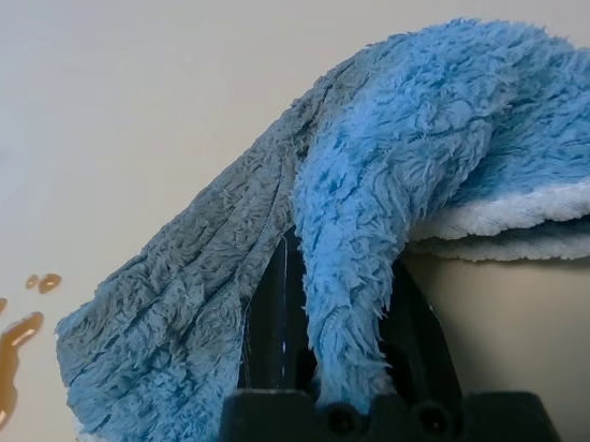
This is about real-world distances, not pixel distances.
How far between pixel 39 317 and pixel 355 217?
139 millimetres

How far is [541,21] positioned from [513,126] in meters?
0.070

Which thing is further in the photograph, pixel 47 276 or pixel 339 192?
pixel 47 276

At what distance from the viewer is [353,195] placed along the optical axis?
0.280 feet

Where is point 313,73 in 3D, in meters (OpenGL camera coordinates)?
(0.008, 0.060, -0.171)

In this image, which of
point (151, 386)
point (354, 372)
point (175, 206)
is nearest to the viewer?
point (354, 372)

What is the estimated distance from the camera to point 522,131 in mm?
98

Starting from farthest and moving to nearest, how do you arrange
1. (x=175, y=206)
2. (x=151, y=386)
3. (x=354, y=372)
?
(x=175, y=206), (x=151, y=386), (x=354, y=372)

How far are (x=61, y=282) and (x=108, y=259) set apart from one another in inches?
0.89

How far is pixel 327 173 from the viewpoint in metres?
0.091

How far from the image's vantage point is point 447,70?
0.308 ft

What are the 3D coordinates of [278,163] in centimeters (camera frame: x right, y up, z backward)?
(-0.5, 1.6, -11.5)

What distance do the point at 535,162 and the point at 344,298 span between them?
5.6 centimetres

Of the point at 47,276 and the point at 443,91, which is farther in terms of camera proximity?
the point at 47,276

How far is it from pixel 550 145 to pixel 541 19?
73mm

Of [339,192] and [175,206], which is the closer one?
[339,192]

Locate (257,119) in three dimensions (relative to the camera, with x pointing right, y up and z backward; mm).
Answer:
(-15, 41, -170)

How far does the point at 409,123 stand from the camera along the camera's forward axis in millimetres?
90

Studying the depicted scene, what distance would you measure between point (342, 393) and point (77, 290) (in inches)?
4.90

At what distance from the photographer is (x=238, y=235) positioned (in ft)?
0.366

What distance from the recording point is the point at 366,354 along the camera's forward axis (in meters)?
0.076

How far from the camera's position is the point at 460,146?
9.0 centimetres

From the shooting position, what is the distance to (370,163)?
0.087 m
